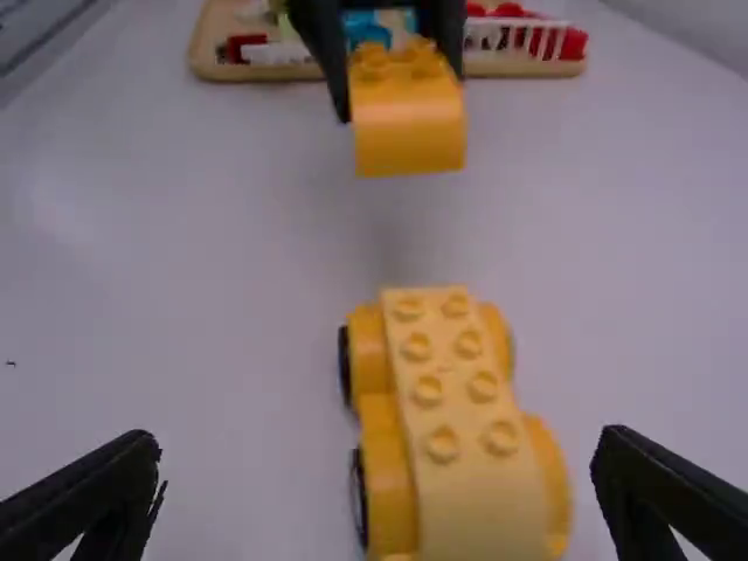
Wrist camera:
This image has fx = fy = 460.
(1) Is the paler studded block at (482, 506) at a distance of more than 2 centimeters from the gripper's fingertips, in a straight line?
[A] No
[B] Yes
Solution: [B]
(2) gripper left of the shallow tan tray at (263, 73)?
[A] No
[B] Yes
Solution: [A]
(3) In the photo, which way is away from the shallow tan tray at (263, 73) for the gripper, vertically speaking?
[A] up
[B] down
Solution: [B]
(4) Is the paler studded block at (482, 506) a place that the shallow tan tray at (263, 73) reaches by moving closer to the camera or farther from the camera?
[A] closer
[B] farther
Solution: [A]
